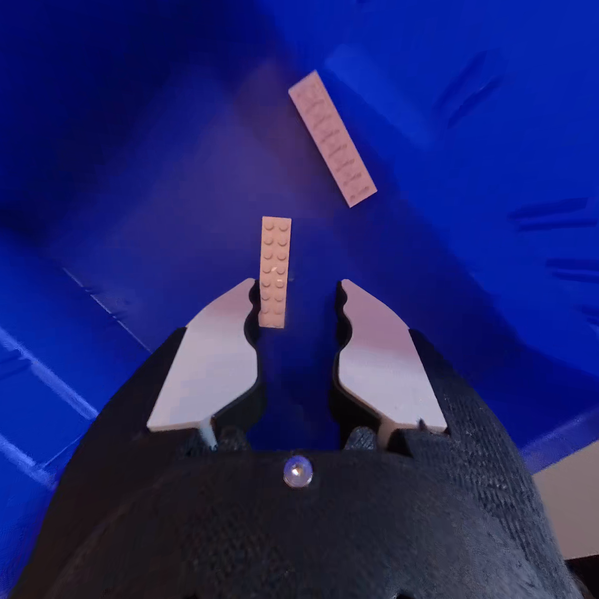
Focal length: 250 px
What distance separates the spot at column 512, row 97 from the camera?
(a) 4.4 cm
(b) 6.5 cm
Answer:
b
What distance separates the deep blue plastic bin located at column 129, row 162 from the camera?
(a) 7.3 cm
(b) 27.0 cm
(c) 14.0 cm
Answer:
c
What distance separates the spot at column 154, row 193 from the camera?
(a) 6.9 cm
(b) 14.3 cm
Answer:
b
